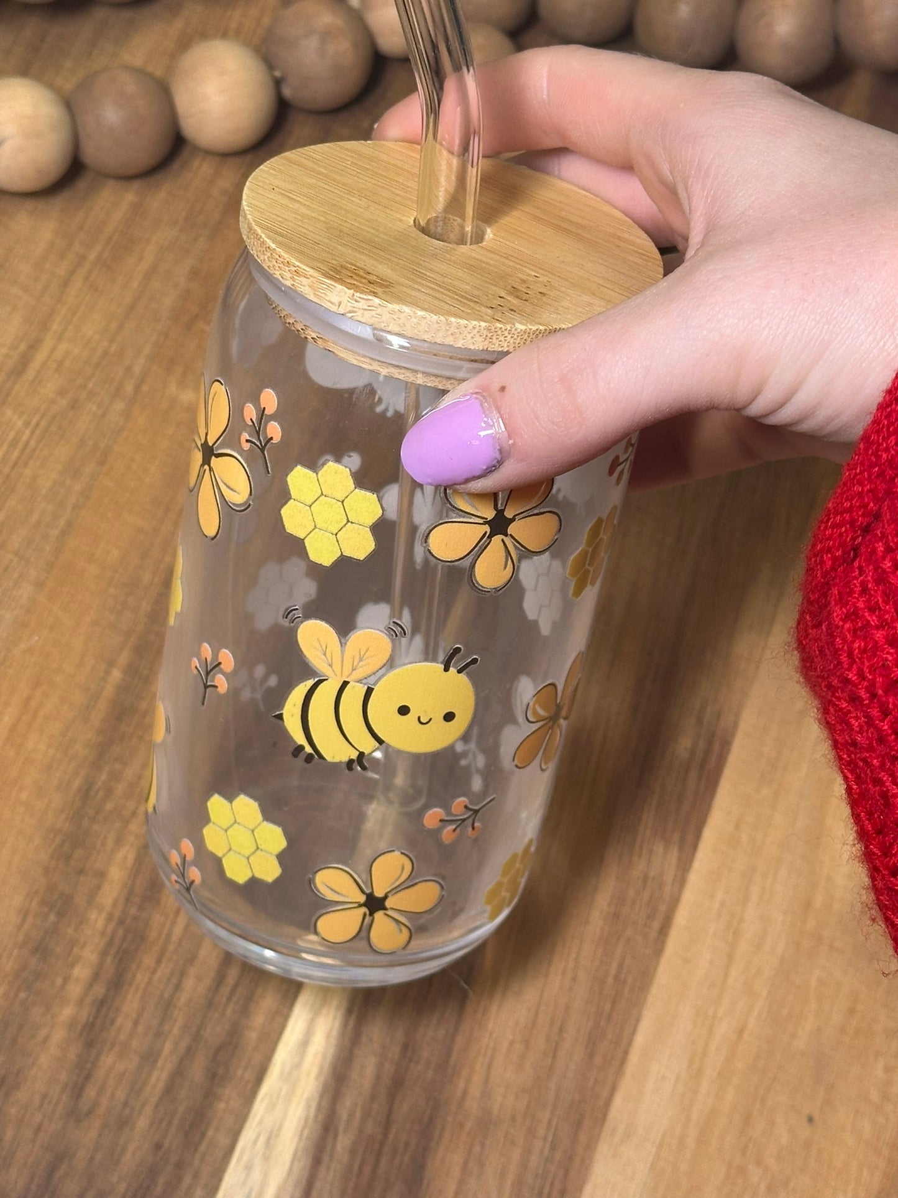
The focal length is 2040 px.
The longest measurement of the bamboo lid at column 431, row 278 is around 2.6 inches.
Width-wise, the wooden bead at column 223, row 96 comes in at 0.9 inches.
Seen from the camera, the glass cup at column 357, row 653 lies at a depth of 13.7 inches.
